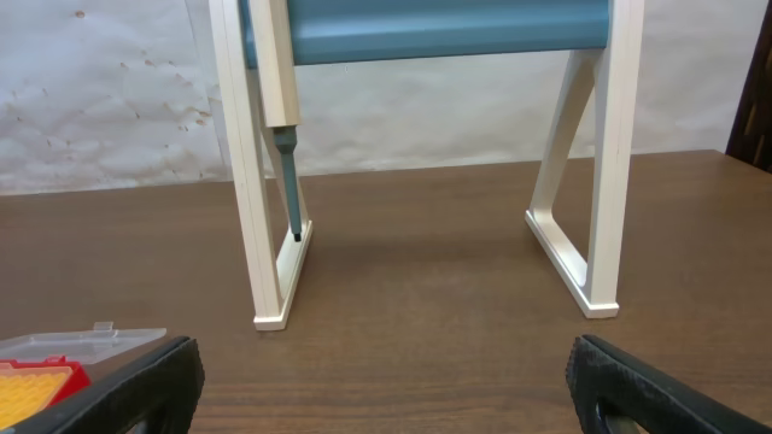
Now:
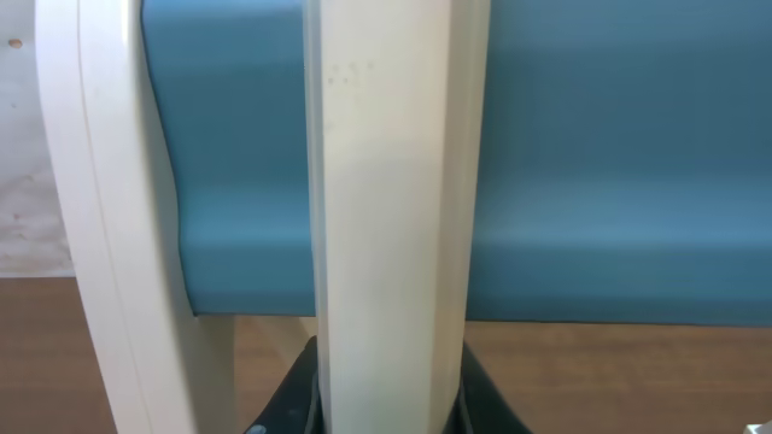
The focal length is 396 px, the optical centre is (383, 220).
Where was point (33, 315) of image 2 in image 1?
[88, 204]
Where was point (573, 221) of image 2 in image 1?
[364, 25]
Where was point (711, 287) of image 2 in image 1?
[402, 43]
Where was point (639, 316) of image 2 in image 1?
[385, 53]
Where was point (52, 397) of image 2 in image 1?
[120, 234]
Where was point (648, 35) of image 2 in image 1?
out of view
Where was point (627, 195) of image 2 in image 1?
[378, 17]
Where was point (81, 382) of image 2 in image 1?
[137, 228]
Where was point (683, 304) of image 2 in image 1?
[396, 48]
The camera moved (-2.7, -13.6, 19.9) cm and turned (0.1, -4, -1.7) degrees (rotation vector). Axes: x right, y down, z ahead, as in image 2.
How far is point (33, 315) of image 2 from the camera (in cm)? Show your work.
Same point in image 1: (88, 204)
Lens distortion: small
Corrected for the turn = (88, 204) rotated by (-0.1, 4, 1.7) degrees = (129, 197)
Parallax in y = 197 - 315 = -118 px
Pixels from centre = 197 - 220 = -23 px
Depth = (focal length * move down - pixels from centre * move ahead) / parallax = (396 * (-13.6) - (-23) * 19.9) / (-118) = (-5385.6 - (-457.7)) / (-118) = -4927.9 / (-118) = 41.8 cm
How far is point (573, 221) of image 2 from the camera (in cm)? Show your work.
Same point in image 1: (364, 25)
Lens distortion: small
Corrected for the turn = (364, 25) rotated by (-0.1, 4, 1.7) degrees = (397, 26)
Parallax in y = 26 - 221 = -195 px
Pixels from centre = 26 - 220 = -194 px
Depth = (focal length * move down - pixels from centre * move ahead) / parallax = (396 * (-13.6) - (-194) * 19.9) / (-195) = (-5385.6 - (-3860.6)) / (-195) = -1525 / (-195) = 7.8 cm
